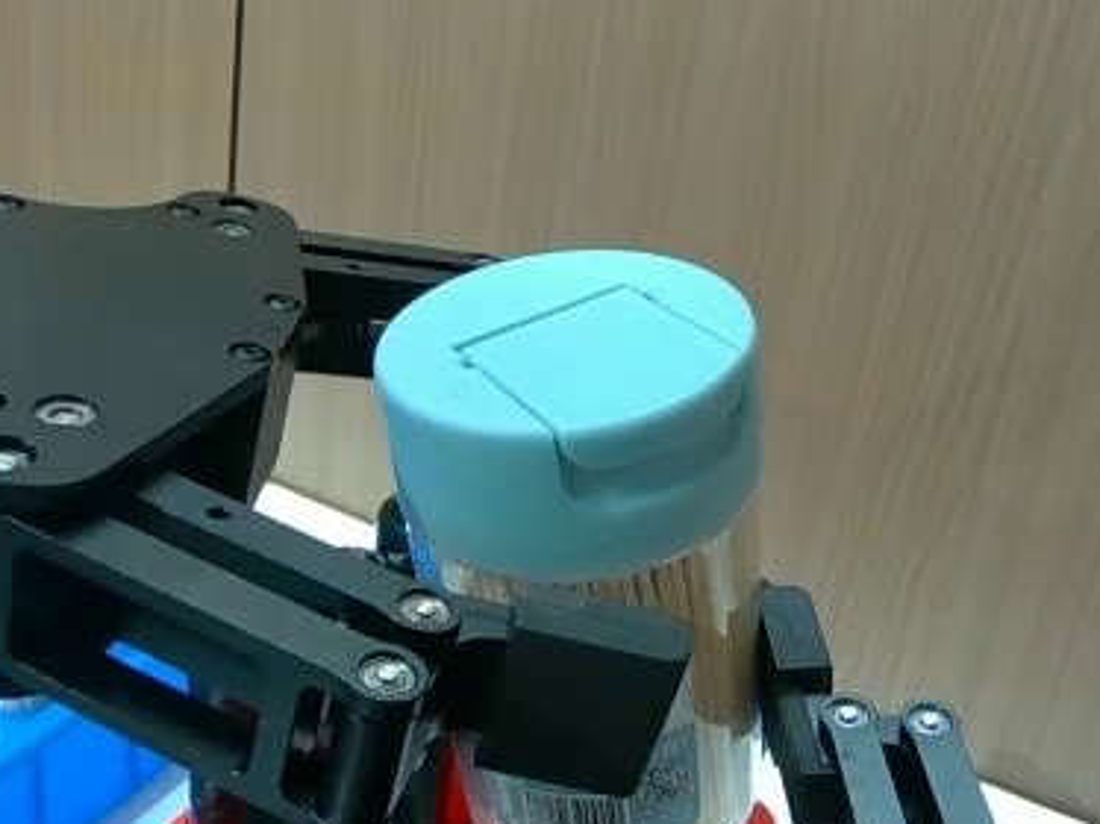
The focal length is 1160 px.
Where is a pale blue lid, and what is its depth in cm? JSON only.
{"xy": [566, 392], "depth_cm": 12.3}
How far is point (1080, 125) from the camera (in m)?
0.479
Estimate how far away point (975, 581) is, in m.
0.546
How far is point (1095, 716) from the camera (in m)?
0.535
